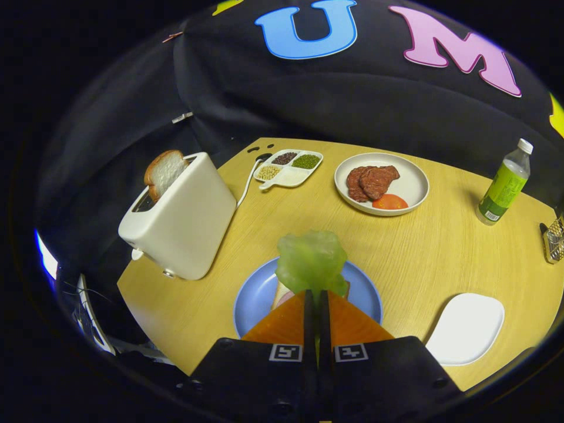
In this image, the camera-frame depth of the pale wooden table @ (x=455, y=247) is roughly 22 cm.
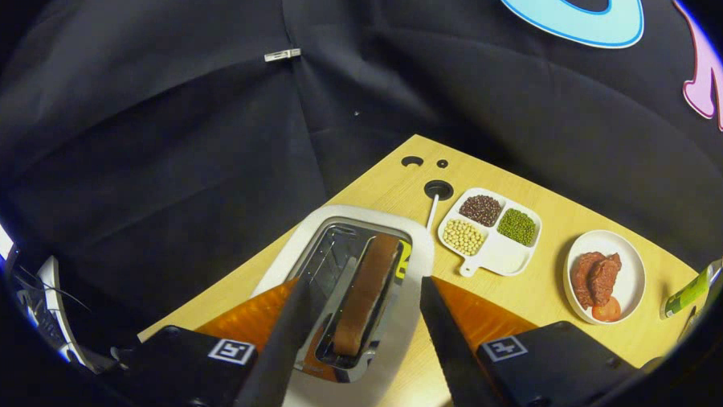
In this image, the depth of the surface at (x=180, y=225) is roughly 60 cm.
